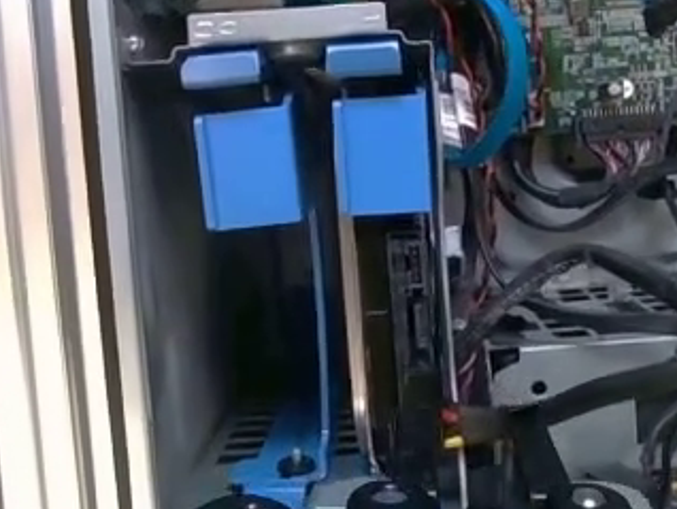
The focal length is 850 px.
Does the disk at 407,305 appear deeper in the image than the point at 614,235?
No
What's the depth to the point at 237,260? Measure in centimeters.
About 29.9 centimeters
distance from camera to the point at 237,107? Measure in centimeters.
About 19.3 centimeters
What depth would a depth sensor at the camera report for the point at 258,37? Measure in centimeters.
About 18.8 centimeters
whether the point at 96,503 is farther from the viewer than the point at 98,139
Yes
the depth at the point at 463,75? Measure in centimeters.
About 26.5 centimeters
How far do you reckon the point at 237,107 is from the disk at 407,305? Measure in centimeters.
About 6.0 centimeters
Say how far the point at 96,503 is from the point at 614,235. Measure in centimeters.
About 23.6 centimeters
